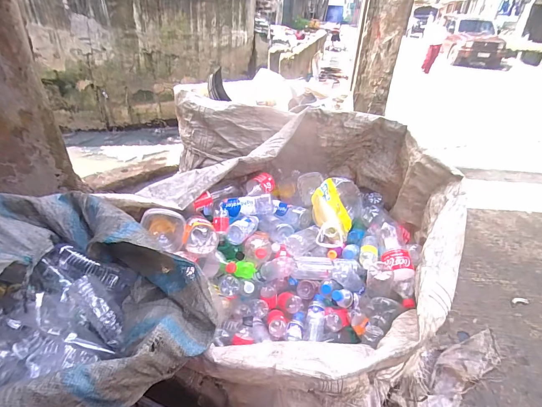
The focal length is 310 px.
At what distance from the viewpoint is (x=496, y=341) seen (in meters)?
1.322

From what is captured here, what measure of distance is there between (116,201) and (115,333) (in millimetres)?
459

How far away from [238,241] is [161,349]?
1.886 feet

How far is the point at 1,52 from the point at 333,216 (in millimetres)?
1366

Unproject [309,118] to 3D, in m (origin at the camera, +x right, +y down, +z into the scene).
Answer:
(0.165, -0.362, 1.308)

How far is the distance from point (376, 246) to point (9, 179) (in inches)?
66.53

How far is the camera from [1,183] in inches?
57.63

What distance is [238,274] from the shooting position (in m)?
1.015

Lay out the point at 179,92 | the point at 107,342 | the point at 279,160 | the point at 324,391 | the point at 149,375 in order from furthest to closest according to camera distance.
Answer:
the point at 179,92 > the point at 279,160 > the point at 324,391 > the point at 107,342 > the point at 149,375

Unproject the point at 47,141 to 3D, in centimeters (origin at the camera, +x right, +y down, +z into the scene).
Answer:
(-101.9, -28.3, 139.2)

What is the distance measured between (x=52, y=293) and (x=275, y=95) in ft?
5.176

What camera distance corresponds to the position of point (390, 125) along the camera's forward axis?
1.248 m

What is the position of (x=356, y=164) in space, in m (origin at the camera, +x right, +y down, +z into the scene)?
(0.399, -0.181, 1.419)

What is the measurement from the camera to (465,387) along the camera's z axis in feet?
3.743

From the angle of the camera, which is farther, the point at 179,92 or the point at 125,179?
the point at 125,179

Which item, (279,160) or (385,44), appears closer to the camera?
(279,160)

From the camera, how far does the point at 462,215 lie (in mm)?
870

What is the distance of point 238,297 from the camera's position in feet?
3.272

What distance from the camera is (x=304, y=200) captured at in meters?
1.226

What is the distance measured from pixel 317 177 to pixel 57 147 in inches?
47.52

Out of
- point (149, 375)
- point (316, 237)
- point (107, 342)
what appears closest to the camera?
point (149, 375)

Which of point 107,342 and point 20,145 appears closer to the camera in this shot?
point 107,342

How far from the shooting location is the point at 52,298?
0.679m
